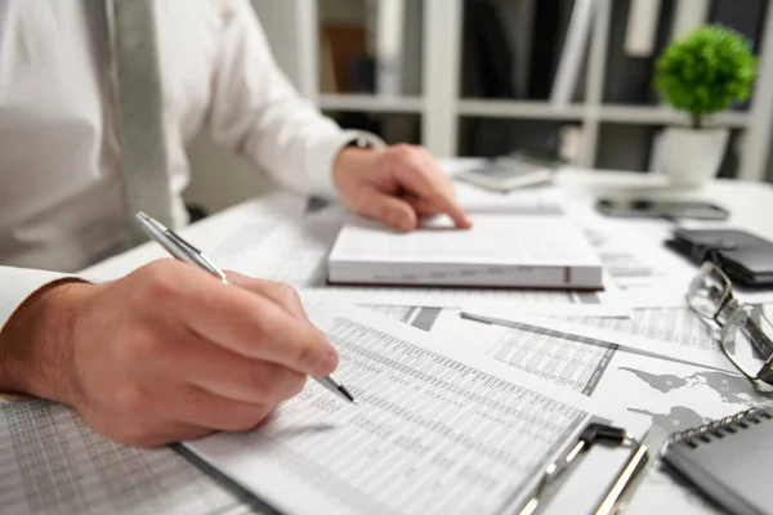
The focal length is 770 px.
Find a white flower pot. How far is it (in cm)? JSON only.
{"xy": [693, 155], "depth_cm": 77.6}
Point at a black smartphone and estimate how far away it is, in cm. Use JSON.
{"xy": [661, 209], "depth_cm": 69.6}
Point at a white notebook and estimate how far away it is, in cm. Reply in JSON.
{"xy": [469, 255], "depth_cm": 54.3}
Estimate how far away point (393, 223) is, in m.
0.609
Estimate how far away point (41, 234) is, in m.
0.601
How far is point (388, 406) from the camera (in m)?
0.395
